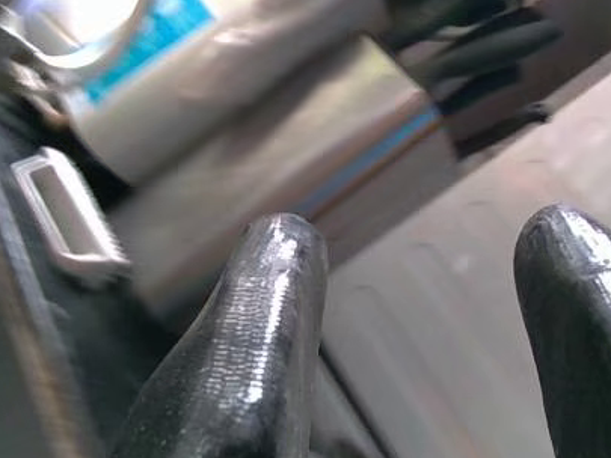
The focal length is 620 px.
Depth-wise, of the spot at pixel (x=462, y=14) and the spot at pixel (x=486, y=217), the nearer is the spot at pixel (x=462, y=14).
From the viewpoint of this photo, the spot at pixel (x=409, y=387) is 611 mm away.
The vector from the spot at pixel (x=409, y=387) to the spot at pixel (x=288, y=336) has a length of 573 mm.
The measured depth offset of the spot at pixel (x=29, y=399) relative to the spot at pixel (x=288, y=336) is 206 mm.
